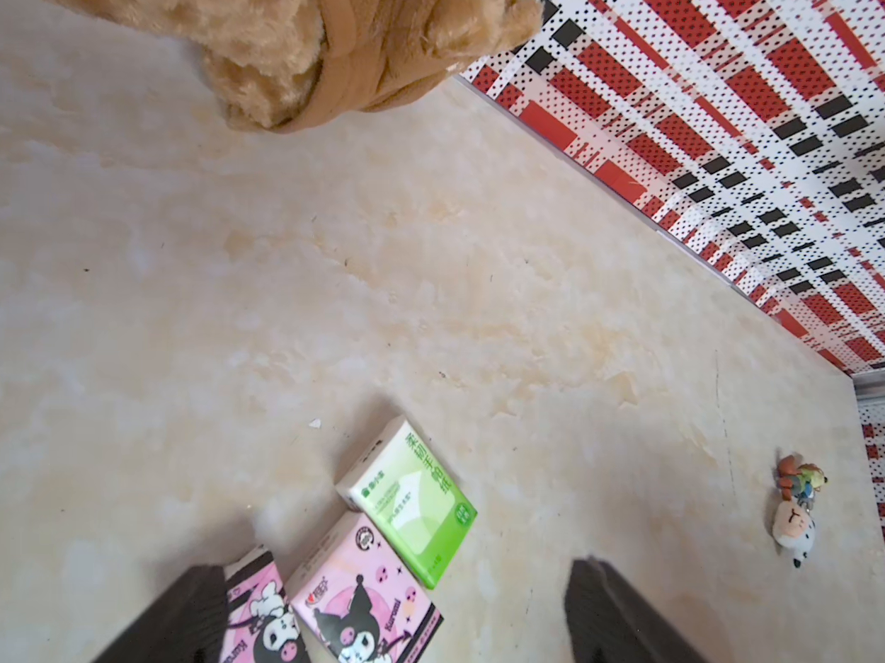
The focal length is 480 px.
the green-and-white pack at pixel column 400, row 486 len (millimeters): 75
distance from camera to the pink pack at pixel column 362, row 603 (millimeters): 242
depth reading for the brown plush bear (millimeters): 239
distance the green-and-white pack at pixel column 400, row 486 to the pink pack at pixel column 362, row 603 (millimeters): 57
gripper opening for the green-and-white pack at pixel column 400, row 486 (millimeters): 50
